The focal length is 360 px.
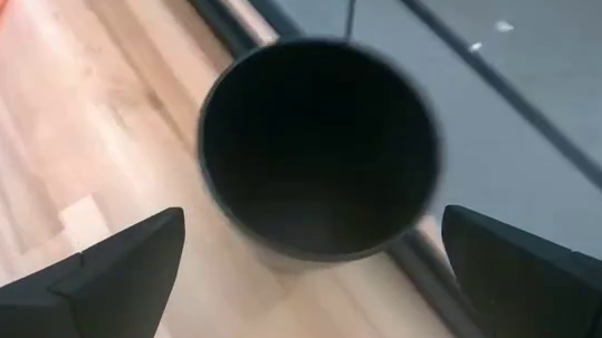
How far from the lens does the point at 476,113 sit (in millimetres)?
1228

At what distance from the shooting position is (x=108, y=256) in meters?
0.072

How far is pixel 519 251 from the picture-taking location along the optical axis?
0.261ft

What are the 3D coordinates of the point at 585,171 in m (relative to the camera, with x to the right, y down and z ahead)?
(0.901, 0.006, 1.188)

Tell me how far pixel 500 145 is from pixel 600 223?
354 mm

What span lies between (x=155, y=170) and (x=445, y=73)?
1244 mm

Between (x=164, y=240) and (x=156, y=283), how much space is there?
0.035 ft

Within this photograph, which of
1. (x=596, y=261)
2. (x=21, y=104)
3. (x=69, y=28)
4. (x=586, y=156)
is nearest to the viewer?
(x=596, y=261)

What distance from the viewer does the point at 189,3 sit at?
11.29 inches

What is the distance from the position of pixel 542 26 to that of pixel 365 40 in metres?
0.690

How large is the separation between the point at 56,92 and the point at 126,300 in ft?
0.781

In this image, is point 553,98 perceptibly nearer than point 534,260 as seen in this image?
No

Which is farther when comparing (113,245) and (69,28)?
(69,28)

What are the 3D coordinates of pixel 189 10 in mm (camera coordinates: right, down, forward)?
(-90, -128, 285)

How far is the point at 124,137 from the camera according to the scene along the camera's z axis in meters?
0.241

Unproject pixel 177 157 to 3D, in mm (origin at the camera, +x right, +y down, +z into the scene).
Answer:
(-83, -8, 239)

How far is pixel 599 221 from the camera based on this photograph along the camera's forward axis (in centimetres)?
113.1

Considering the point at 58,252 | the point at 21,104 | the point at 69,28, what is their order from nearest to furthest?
the point at 58,252 < the point at 21,104 < the point at 69,28

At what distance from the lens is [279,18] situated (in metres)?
0.294

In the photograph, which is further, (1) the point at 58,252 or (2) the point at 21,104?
(2) the point at 21,104

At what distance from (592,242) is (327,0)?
3.785ft

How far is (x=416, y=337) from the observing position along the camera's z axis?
0.213 metres

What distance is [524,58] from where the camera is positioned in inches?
52.30
